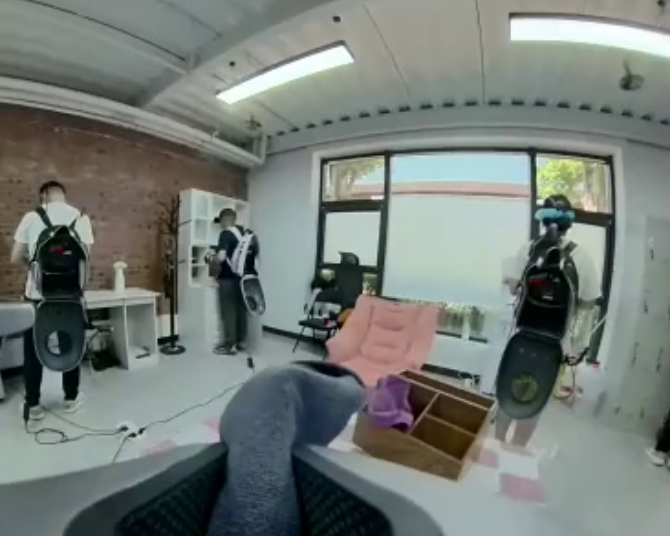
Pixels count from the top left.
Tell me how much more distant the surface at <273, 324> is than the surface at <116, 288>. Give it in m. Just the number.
1.80
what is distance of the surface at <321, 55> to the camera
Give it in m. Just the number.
1.74
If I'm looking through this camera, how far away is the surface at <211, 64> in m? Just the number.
1.92
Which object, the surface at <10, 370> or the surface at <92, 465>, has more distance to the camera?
surface at <10, 370>
